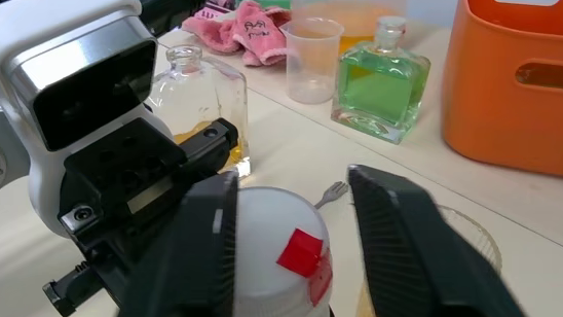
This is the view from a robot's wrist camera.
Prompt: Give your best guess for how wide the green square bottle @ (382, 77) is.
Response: 9 centimeters.

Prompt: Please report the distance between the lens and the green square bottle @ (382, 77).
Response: 43 centimeters.

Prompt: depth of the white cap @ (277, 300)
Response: 10 centimeters.

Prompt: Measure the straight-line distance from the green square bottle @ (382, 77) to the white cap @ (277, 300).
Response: 37 centimeters.

